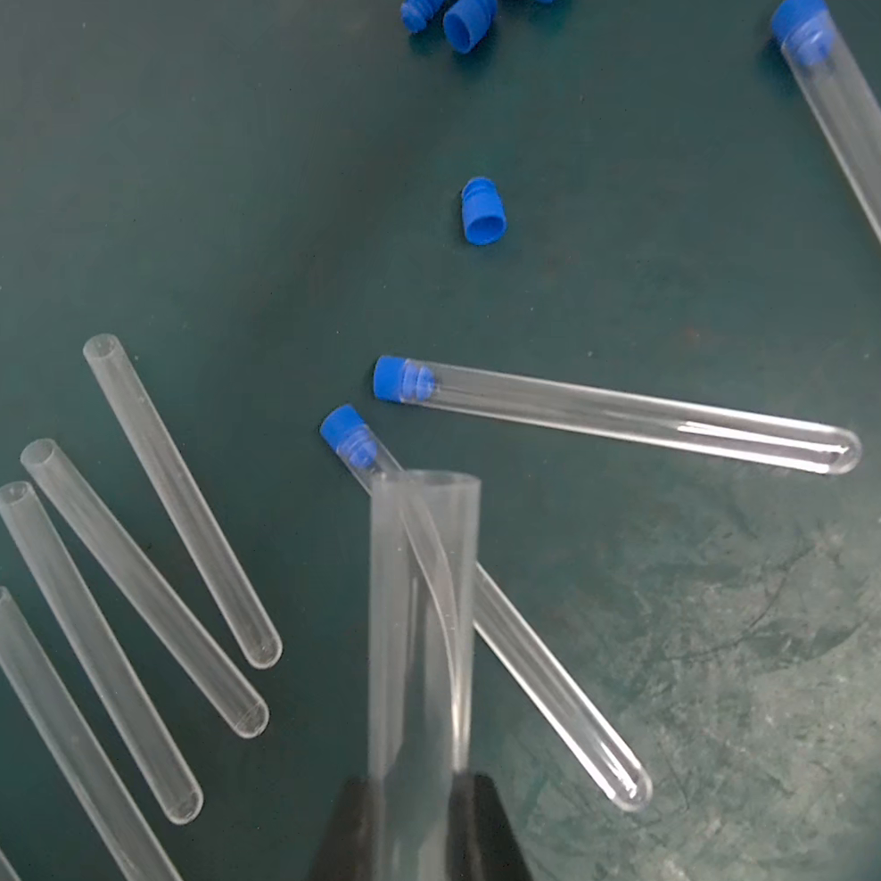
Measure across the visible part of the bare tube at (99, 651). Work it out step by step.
Physical span: about 15.5 cm
Endpoints: (6, 485), (192, 818)
Apparent span = sqrt((192 - 6)^2 + (818 - 485)^2) = 381 px
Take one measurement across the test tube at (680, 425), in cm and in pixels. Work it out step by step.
Physical span: about 16.4 cm
Endpoints: (375, 374), (859, 455)
Apparent span = sqrt((859 - 375)^2 + (455 - 374)^2) = 491 px
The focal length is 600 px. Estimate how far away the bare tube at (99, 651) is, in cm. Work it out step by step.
Depth = focal length * physical span / apparent span = 600 * 15.5 / 381 = 24.4 cm
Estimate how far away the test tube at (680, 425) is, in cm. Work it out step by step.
Depth = focal length * physical span / apparent span = 600 * 16.4 / 491 = 20.0 cm
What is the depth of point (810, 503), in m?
0.192
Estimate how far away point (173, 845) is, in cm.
22.1
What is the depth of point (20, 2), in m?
0.308
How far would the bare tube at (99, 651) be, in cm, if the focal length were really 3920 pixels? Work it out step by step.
Depth = focal length * physical span / apparent span = 3920 * 15.5 / 381 = 159.5 cm
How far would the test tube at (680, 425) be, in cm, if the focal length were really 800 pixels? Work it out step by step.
Depth = focal length * physical span / apparent span = 800 * 16.4 / 491 = 26.7 cm
